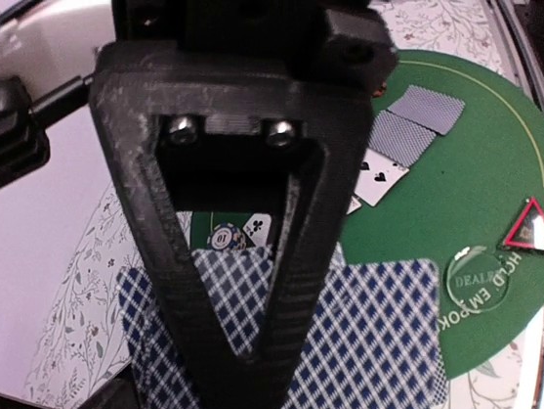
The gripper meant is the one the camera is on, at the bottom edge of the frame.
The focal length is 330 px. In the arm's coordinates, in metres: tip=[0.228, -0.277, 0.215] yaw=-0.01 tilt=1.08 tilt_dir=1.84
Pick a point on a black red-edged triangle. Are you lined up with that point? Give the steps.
Black red-edged triangle: at (532, 234)
Where the gripper would land, going straight down: (252, 399)
Gap right in the image ≈ 0.186 m
Gap up in the image ≈ 0.112 m
Image right, in the arm's axes = (cos(yaw), sin(yaw)) = (cos(-0.01), sin(-0.01)) = (1.000, -0.010)
Image up, in the arm's axes = (-sin(yaw), cos(yaw)) = (0.010, 1.000)
Move = gap right × image right + gap up × image up = 0.186 × (1.000, -0.010) + 0.112 × (0.010, 1.000) = (0.187, 0.110) m
New position = tip + move = (0.228, -0.277) + (0.187, 0.110) = (0.415, -0.167) m
Distance to move = √(0.187² + 0.110²) = 0.217 m
Lined up (within 0.02 m)? 0.217 ≥ 0.02, so no
